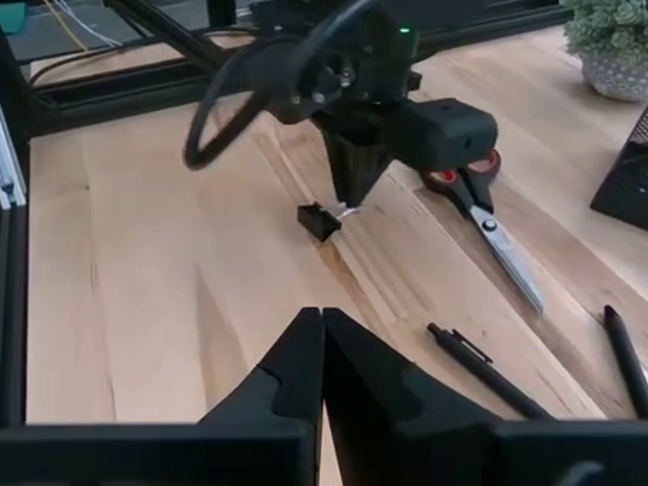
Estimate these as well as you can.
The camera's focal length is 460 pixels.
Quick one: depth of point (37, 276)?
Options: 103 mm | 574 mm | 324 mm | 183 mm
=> 324 mm
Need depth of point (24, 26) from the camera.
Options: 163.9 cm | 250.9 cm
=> 250.9 cm
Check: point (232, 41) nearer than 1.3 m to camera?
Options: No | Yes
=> Yes
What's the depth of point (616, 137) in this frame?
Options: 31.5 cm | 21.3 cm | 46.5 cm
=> 46.5 cm
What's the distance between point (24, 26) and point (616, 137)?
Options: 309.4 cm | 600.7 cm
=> 309.4 cm
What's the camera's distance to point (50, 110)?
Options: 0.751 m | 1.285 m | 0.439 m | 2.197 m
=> 0.439 m
